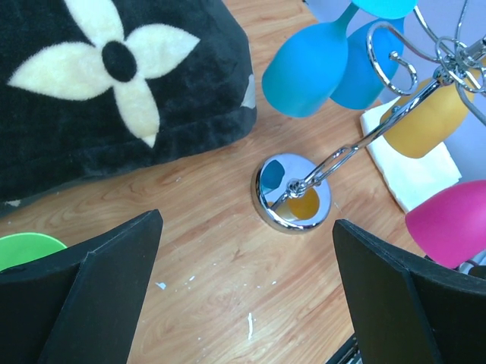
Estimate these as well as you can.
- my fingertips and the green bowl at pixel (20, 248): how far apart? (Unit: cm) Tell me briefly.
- The fingertips are 21.1 cm from the green bowl.
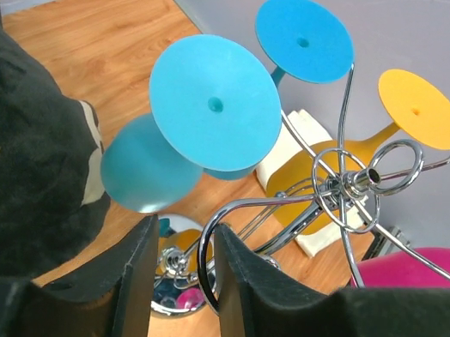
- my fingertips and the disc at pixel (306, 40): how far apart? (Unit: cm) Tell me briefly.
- The fingertips are 16.4 cm from the disc at pixel (306, 40).
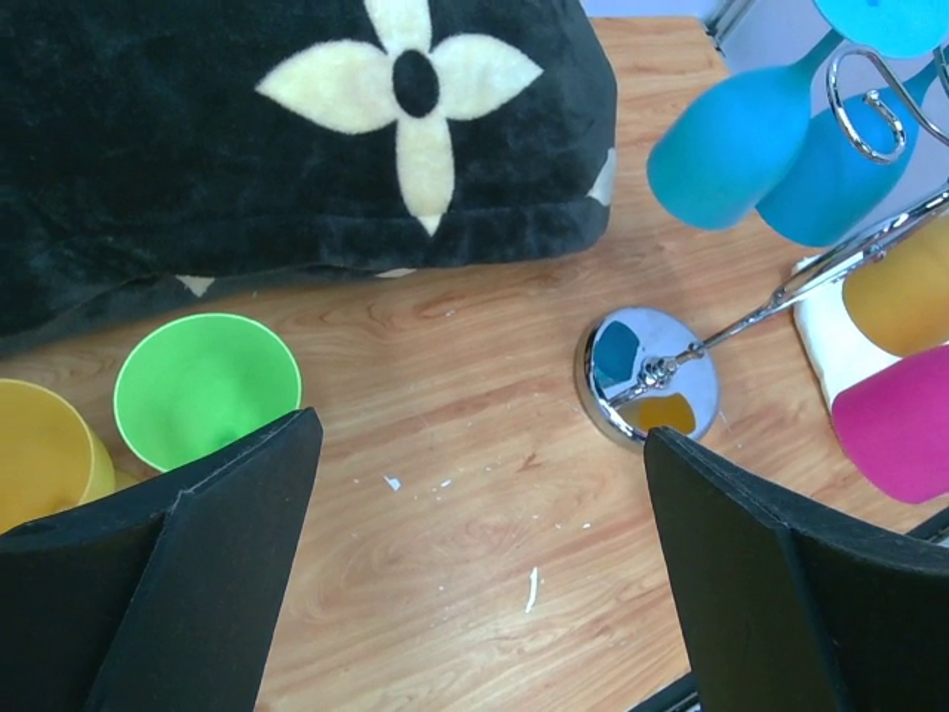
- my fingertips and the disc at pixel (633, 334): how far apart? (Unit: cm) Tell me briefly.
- The fingertips are 42.3 cm from the disc at pixel (633, 334).
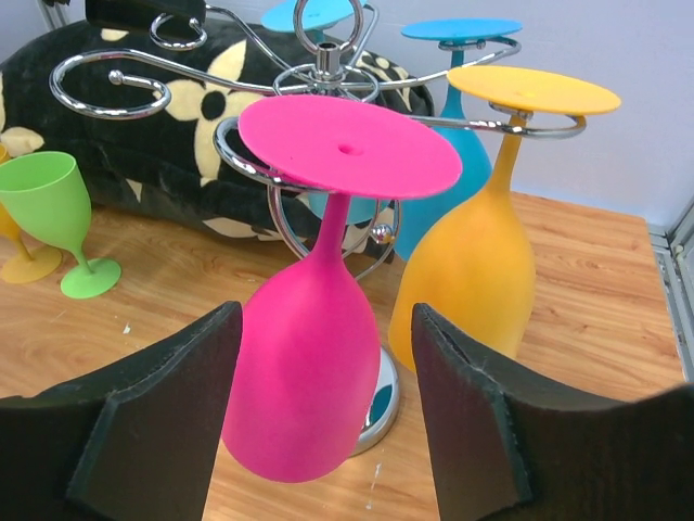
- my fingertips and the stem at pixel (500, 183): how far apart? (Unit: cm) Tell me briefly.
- The fingertips are 12.9 cm from the stem at pixel (500, 183).
